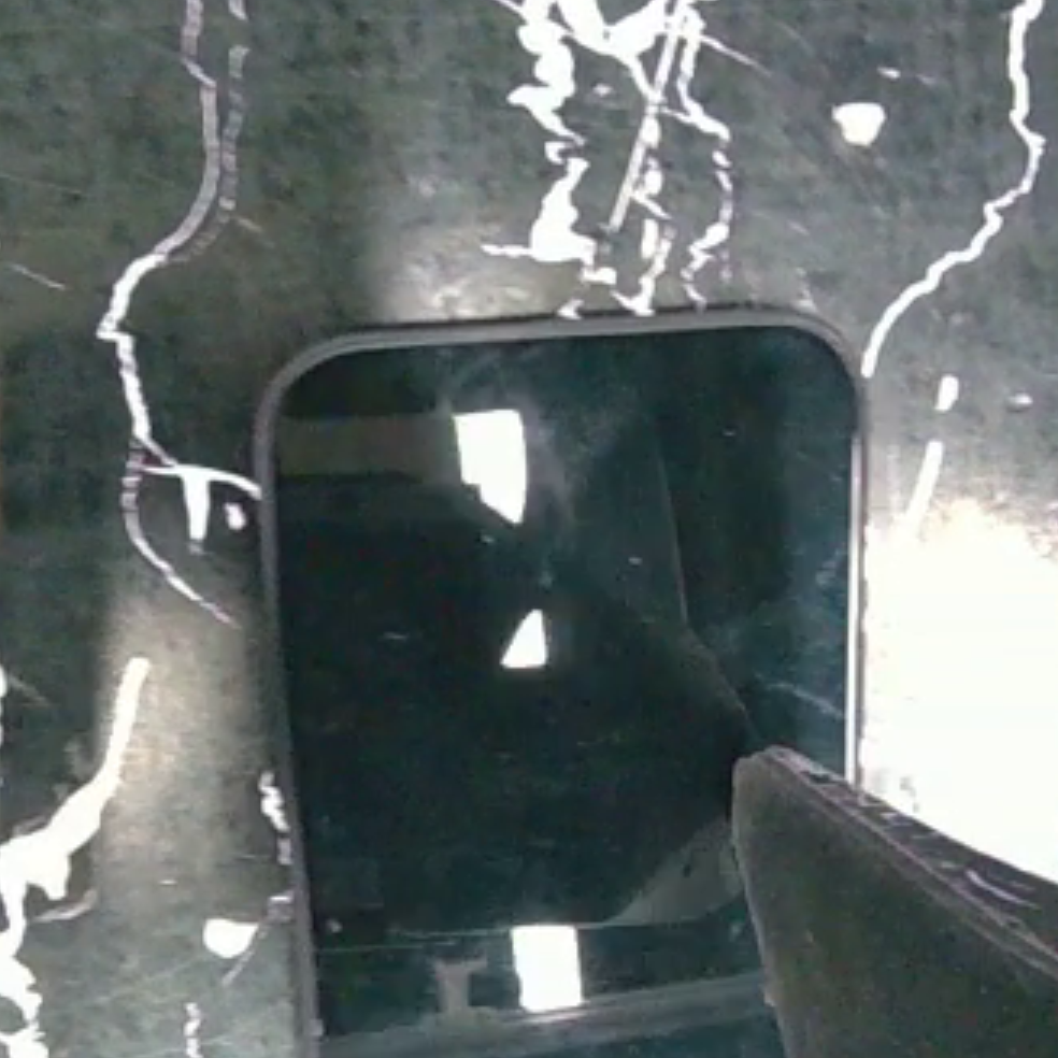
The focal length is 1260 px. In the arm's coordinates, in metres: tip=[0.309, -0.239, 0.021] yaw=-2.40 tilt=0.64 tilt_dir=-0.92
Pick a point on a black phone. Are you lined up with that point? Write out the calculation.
Black phone: pixel (559, 543)
Going straight down, the gripper lands at: (370, 754)
Gap right in the picture ≈ 0.022 m
Gap up in the picture ≈ 0.026 m
Picture right, in the arm's axes = (cos(yaw), sin(yaw)) = (cos(-2.40), sin(-2.40)) = (-0.737, -0.675)
Picture up, in the arm's axes = (-sin(yaw), cos(yaw)) = (0.675, -0.737)
Move = gap right · picture right + gap up · picture up = 0.022 · (-0.737, -0.675) + 0.026 · (0.675, -0.737) = (0.001, -0.034) m
Goal = tip + move = (0.309, -0.239) + (0.001, -0.034) = (0.310, -0.273) m
Length of the move = √(0.001² + (-0.034)²) = 0.034 m
Lined up (within 0.02 m)? 0.034 ≥ 0.02, so no
